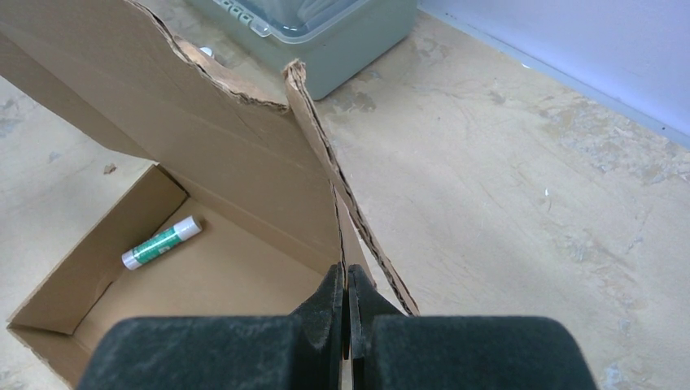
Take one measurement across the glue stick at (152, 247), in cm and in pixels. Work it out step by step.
True span ~ 8.3 cm
Edge pixels: (124, 264), (197, 222)
Span in pixels = sqrt((197 - 124)**2 + (264 - 222)**2) = 84 px
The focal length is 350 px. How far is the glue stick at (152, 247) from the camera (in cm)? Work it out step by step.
Depth = focal length * true span / span in pixels = 350 * 8.3 / 84 = 34.6 cm
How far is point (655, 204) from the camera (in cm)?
34.8
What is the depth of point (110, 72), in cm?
18.4
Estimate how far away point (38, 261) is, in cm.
39.1
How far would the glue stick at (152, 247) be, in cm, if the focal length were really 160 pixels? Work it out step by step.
Depth = focal length * true span / span in pixels = 160 * 8.3 / 84 = 15.8 cm
